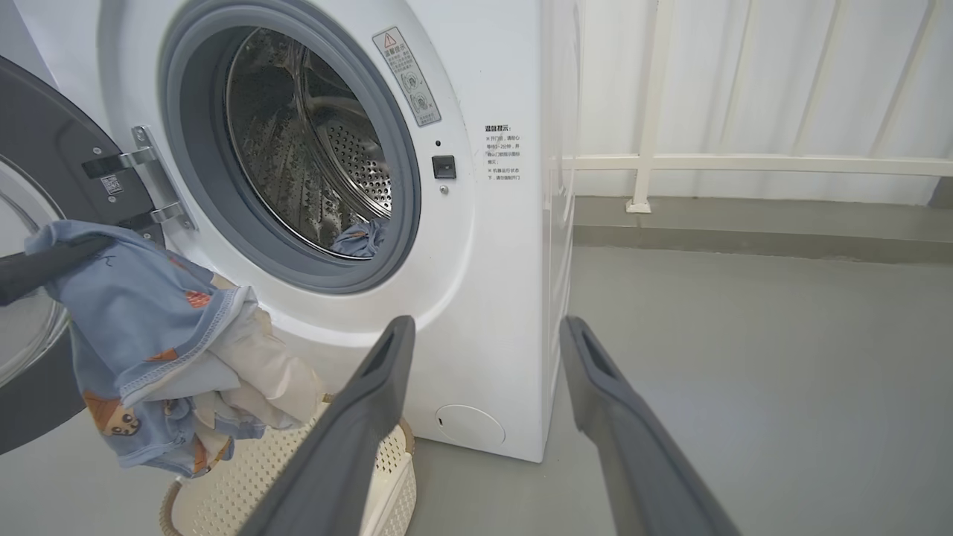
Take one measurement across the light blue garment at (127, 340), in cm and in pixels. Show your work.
Actual size ≈ 14.6 cm
Edge pixels: (109, 445), (145, 239)
Apparent size = √((145 − 109)² + (445 − 239)²) = 209 px
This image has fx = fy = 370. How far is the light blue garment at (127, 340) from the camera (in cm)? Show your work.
Distance from the camera = focal length × actual size ÷ apparent size = 370 × 14.6 ÷ 209 = 25.8 cm
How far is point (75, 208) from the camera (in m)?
0.366
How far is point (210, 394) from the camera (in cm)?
28.1
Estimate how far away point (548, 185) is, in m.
0.312
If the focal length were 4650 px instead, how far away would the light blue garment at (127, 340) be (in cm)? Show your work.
Distance from the camera = focal length × actual size ÷ apparent size = 4650 × 14.6 ÷ 209 = 324.8 cm
